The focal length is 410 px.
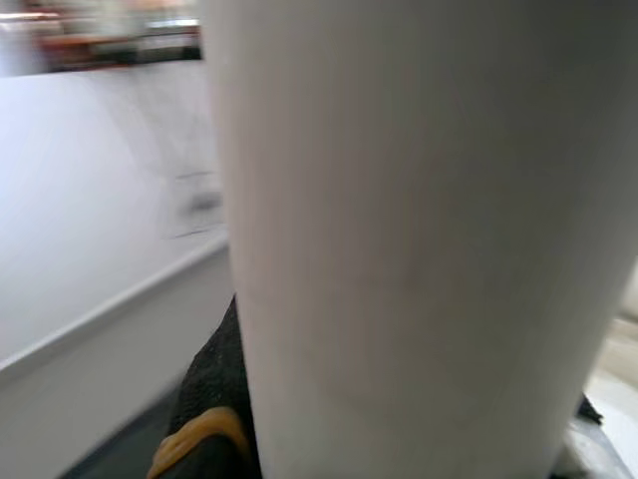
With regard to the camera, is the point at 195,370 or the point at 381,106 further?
the point at 195,370

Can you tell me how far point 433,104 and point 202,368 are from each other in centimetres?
5.7

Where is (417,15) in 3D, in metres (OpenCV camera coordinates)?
(0.009, -0.023, 0.040)

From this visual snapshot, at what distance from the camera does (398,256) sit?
0.153ft

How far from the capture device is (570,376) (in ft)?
0.19

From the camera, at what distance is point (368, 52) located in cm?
4.2

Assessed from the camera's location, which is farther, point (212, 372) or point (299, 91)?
point (212, 372)

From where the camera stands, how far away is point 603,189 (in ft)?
0.15

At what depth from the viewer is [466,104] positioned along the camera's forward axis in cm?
4.1

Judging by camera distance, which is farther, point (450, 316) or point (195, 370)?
point (195, 370)

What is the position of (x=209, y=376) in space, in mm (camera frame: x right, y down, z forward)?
(-20, 23, 68)

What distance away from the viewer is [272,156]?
5.1cm

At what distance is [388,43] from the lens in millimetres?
41

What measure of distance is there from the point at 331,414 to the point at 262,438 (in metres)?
0.01

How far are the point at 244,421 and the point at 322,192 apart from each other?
4.2 centimetres

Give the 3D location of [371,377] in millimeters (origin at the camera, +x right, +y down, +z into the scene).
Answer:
(6, 18, 54)

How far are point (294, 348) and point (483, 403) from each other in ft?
0.09

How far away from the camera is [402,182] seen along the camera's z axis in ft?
0.14

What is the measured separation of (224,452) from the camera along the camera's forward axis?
6.1cm

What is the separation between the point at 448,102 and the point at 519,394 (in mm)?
41
